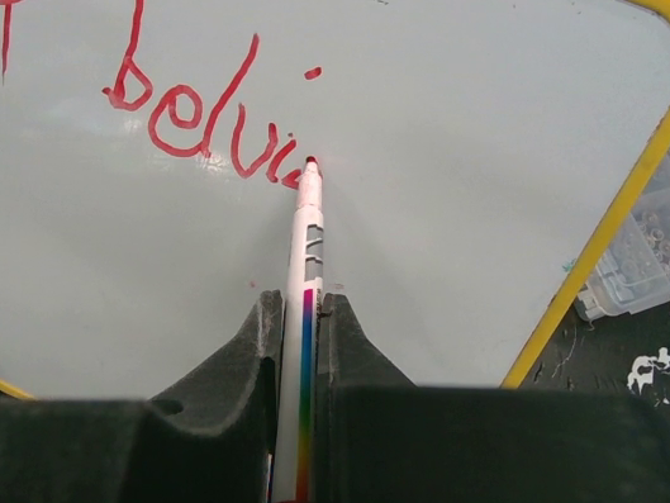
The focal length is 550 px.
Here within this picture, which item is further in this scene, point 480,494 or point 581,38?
point 581,38

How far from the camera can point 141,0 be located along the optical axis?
0.188 metres

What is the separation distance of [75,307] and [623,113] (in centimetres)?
23.8

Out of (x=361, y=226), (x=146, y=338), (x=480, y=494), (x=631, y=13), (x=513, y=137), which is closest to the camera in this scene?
(x=480, y=494)

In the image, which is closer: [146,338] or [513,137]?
[513,137]

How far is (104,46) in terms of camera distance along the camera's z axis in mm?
199

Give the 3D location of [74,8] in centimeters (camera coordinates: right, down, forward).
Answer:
(-9.5, -8.8, 19.6)

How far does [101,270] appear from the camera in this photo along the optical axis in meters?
0.243

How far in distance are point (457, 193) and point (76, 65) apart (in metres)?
0.150

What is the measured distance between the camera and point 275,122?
0.192m

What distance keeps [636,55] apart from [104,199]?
7.83 inches

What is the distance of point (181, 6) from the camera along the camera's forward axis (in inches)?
7.29

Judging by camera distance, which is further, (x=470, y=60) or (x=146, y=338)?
(x=146, y=338)

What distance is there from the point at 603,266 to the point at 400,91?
23.8 centimetres

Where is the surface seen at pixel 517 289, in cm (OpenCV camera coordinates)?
(6.4, 1.3, 19.3)

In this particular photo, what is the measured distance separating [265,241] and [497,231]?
86 millimetres

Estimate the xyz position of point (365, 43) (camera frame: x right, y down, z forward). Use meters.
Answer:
(0.010, -0.066, 0.173)

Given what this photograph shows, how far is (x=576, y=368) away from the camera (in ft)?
1.194

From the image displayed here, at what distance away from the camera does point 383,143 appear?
0.606ft

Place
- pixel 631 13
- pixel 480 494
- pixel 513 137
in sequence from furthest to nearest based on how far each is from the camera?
pixel 513 137 > pixel 631 13 > pixel 480 494

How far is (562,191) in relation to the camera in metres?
0.175

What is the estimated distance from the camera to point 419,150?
0.598 ft

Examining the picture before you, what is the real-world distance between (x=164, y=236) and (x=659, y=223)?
12.69 inches
